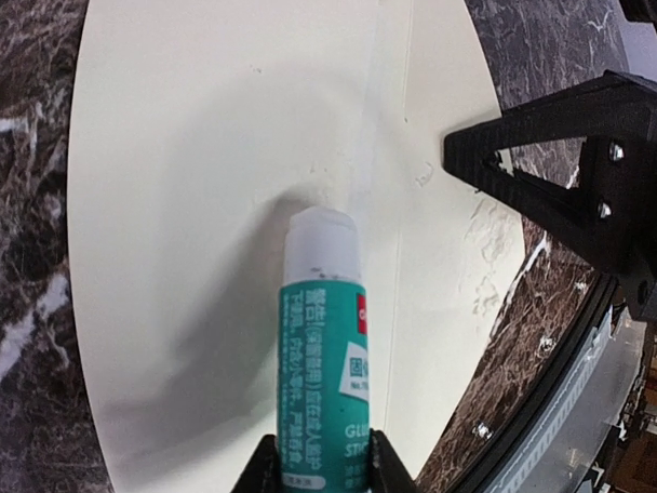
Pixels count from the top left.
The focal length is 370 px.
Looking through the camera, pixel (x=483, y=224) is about sixteen centimetres away.
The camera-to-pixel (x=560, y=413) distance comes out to twenty-eight centimetres.
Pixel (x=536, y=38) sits nineteen centimetres from the camera.
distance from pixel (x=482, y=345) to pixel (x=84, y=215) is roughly eighteen centimetres
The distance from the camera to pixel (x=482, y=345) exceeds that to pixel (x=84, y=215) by ten centimetres.
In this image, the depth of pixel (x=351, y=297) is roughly nine centimetres.
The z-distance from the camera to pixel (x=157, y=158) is nine centimetres.
